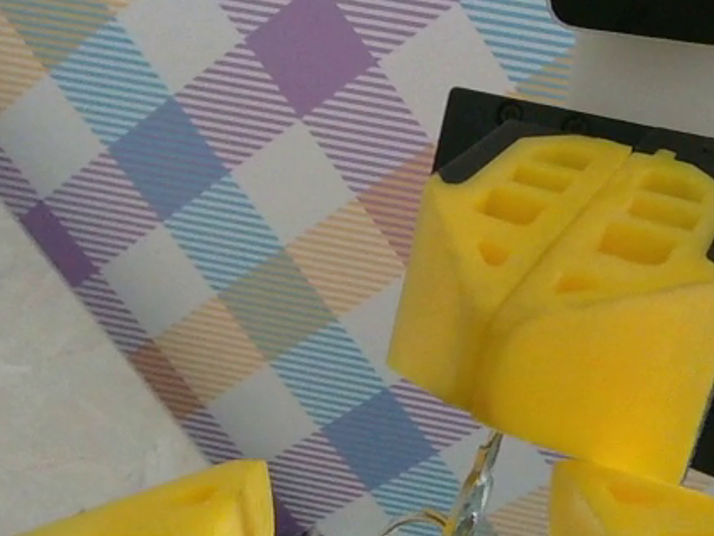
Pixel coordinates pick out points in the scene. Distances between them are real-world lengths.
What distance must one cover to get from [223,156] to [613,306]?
59.4cm

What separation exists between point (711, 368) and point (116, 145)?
25.53 inches

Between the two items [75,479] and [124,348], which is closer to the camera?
[75,479]

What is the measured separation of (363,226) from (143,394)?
0.834 feet

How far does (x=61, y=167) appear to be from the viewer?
2.203 feet

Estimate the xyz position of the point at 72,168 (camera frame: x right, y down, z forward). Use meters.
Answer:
(-0.279, -0.098, 0.670)

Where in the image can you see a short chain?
[470, 485]

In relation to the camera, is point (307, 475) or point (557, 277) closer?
point (557, 277)

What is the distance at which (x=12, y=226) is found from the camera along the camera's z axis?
1.995ft

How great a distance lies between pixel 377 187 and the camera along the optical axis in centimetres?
62.5

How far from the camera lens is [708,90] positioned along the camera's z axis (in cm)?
14.0

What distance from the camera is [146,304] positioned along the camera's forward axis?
0.70m

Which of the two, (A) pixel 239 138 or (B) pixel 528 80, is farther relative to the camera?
(A) pixel 239 138

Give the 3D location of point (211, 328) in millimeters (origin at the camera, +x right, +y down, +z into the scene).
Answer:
(-147, 61, 692)

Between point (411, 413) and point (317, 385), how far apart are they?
99 millimetres

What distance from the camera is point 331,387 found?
688mm

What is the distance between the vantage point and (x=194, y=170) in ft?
2.13

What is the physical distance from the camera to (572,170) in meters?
0.11
